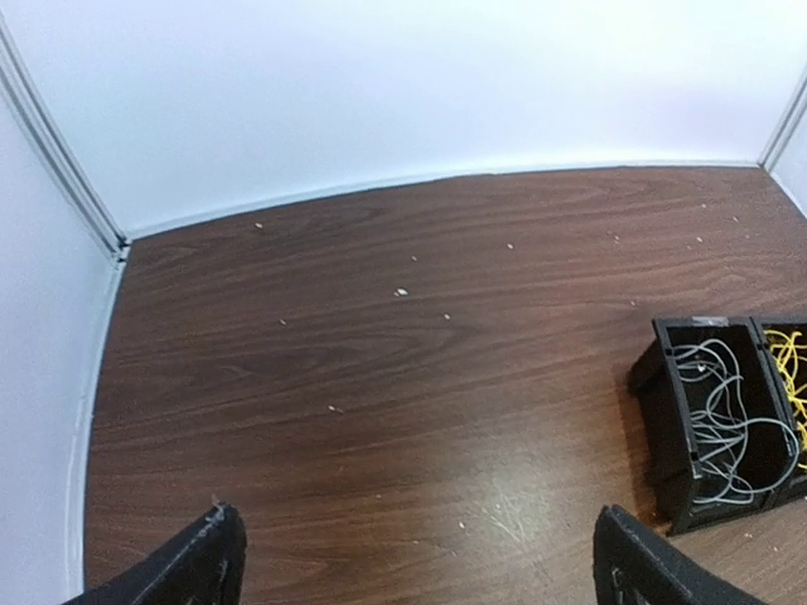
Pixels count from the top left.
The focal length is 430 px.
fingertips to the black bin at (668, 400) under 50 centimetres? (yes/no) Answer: Yes
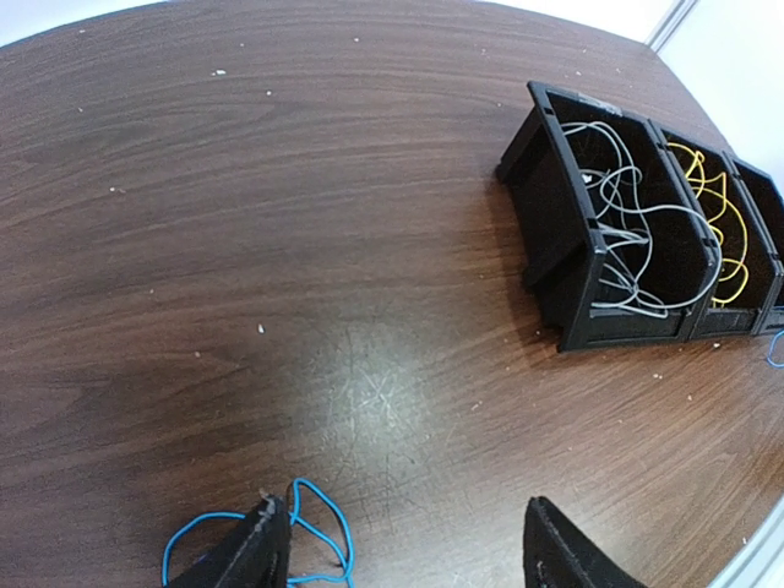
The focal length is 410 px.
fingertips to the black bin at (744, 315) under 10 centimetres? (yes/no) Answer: No
